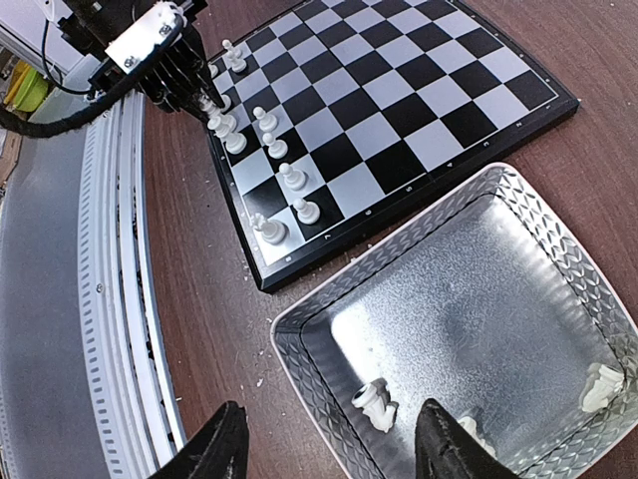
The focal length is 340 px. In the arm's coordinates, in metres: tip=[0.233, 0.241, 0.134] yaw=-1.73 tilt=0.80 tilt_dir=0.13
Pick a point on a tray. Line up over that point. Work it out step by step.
Tray: pixel (479, 308)
Going straight down, the gripper lands at: (385, 383)
Gap right in the picture ≈ 0.064 m
Gap up in the picture ≈ 0.043 m
Picture right, in the arm's axes = (cos(yaw), sin(yaw)) = (cos(-1.73), sin(-1.73)) = (-0.159, -0.987)
Picture up, in the arm's axes = (-sin(yaw), cos(yaw)) = (0.987, -0.159)
Move = gap right * picture right + gap up * picture up = 0.064 * (-0.159, -0.987) + 0.043 * (0.987, -0.159) = (0.032, -0.070) m
Target = tip + move = (0.233, 0.241) + (0.032, -0.070) = (0.265, 0.171) m
Distance to move = sqrt(0.032^2 + (-0.070)^2) = 0.077 m
Lined up already (within 0.02 m)? 0.077 >= 0.02, so no
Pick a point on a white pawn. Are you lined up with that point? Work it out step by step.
White pawn: pixel (277, 149)
Going straight down, the gripper lands at: (385, 383)
Gap right in the picture ≈ -0.067 m
Gap up in the picture ≈ 0.172 m
Picture right, in the arm's axes = (cos(yaw), sin(yaw)) = (cos(-1.73), sin(-1.73)) = (-0.159, -0.987)
Picture up, in the arm's axes = (-sin(yaw), cos(yaw)) = (0.987, -0.159)
Move = gap right * picture right + gap up * picture up = -0.067 * (-0.159, -0.987) + 0.172 * (0.987, -0.159) = (0.180, 0.039) m
Target = tip + move = (0.233, 0.241) + (0.180, 0.039) = (0.413, 0.280) m
Distance to move = sqrt(0.180^2 + 0.039^2) = 0.184 m
Lined up (within 0.02 m)? 0.184 >= 0.02, so no
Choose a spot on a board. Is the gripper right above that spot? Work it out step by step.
Board: pixel (395, 97)
Going straight down, the gripper lands at: (385, 383)
Gap right in the picture ≈ 0.027 m
Gap up in the picture ≈ 0.203 m
Picture right, in the arm's axes = (cos(yaw), sin(yaw)) = (cos(-1.73), sin(-1.73)) = (-0.159, -0.987)
Picture up, in the arm's axes = (-sin(yaw), cos(yaw)) = (0.987, -0.159)
Move = gap right * picture right + gap up * picture up = 0.027 * (-0.159, -0.987) + 0.203 * (0.987, -0.159) = (0.196, -0.059) m
Target = tip + move = (0.233, 0.241) + (0.196, -0.059) = (0.429, 0.182) m
Distance to move = sqrt(0.196^2 + (-0.059)^2) = 0.205 m
Lined up (within 0.02 m)? 0.205 >= 0.02, so no
